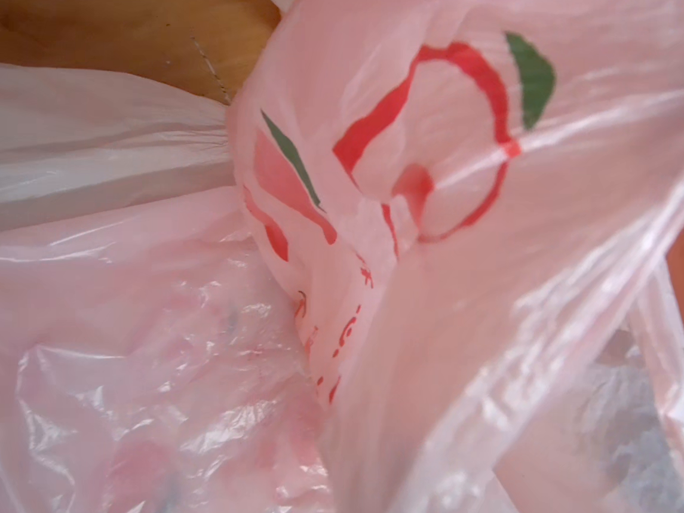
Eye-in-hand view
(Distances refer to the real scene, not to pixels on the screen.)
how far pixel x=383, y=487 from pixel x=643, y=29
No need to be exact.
About 9 centimetres.

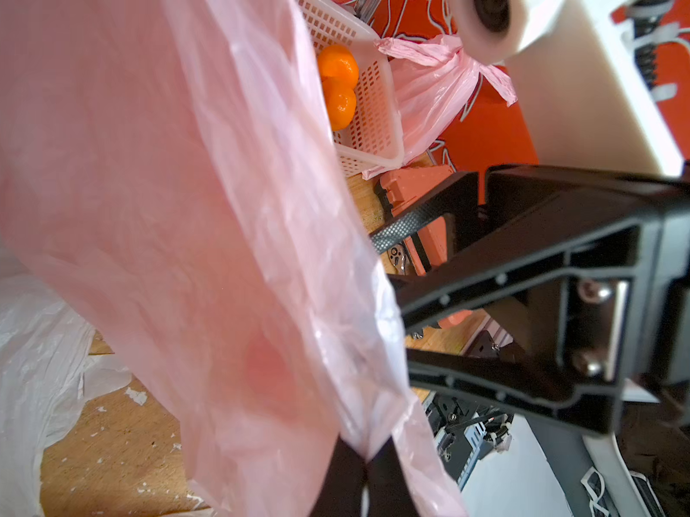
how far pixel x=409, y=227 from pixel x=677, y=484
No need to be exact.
About 89 centimetres.

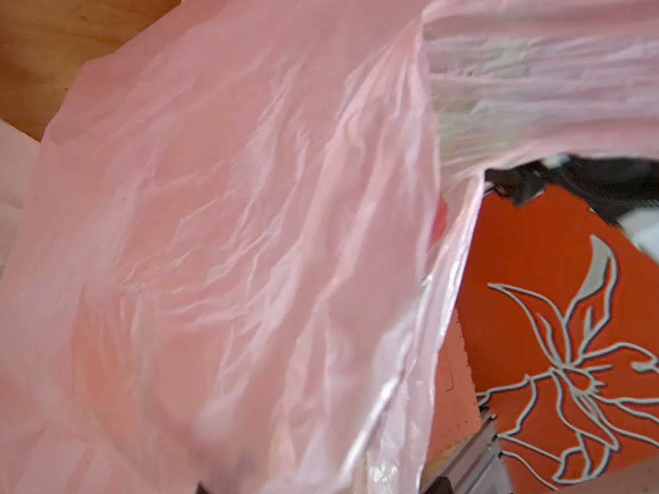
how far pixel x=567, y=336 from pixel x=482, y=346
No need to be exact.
About 13 centimetres.

